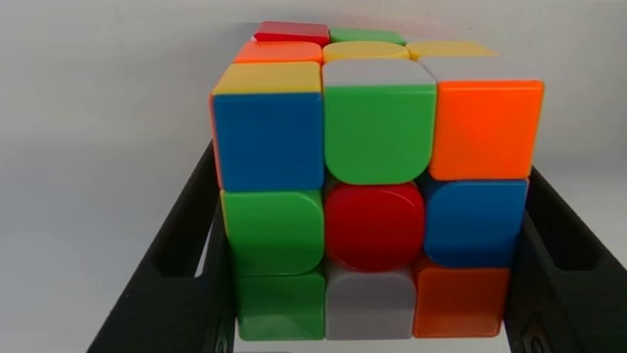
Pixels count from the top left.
Distance of point (366, 292) from the lens?
9.9 centimetres
What depth does the camera see the cube near (373, 189) at?
8.8 centimetres
For my depth test, please say which of point (45, 347) and point (162, 327) is the farther object.
point (45, 347)
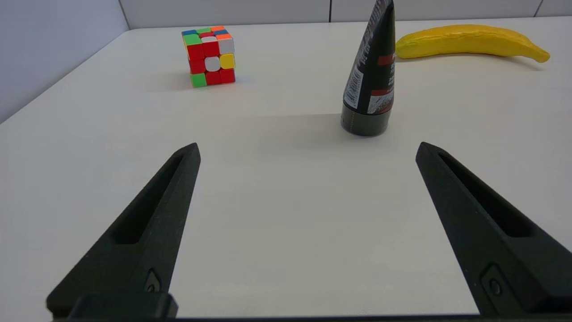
Distance of the cube near (208, 55) from the lens?
35.1 centimetres
What depth does the camera see point (414, 56) at?
42.0 centimetres
For my depth test, please say which of point (386, 233) and point (343, 19) is the farther object.
point (343, 19)
